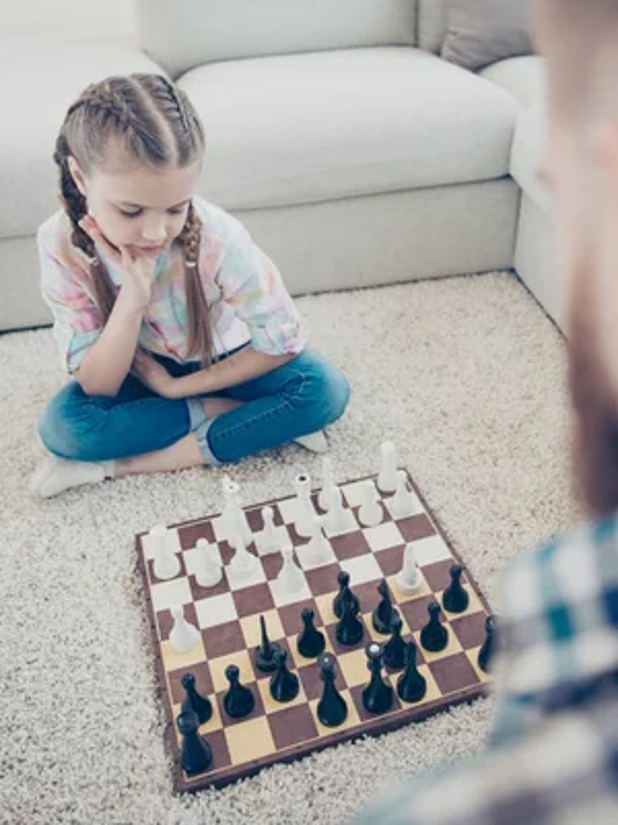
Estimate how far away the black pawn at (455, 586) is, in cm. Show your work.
Endpoints: (458, 564), (453, 613)
Real size ~ 7.6 cm
Apparent size = sqrt((458 - 453)**2 + (613 - 564)**2) = 49 px
Focal length ~ 870 px
Depth = focal length * real size / apparent size = 870 * 7.6 / 49 = 134.9 cm
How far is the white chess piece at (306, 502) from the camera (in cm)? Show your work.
Endpoints: (305, 473), (306, 538)
Real size ~ 10.9 cm
Apparent size = sqrt((306 - 305)**2 + (538 - 473)**2) = 65 px
Depth = focal length * real size / apparent size = 870 * 10.9 / 65 = 145.9 cm
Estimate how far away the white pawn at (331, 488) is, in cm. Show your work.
Endpoints: (321, 456), (333, 511)
Real size ~ 9.7 cm
Apparent size = sqrt((333 - 321)**2 + (511 - 456)**2) = 56 px
Depth = focal length * real size / apparent size = 870 * 9.7 / 56 = 150.7 cm
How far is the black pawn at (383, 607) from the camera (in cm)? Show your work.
Endpoints: (385, 579), (375, 630)
Real size ~ 7.8 cm
Apparent size = sqrt((385 - 375)**2 + (630 - 579)**2) = 52 px
Depth = focal length * real size / apparent size = 870 * 7.8 / 52 = 130.5 cm
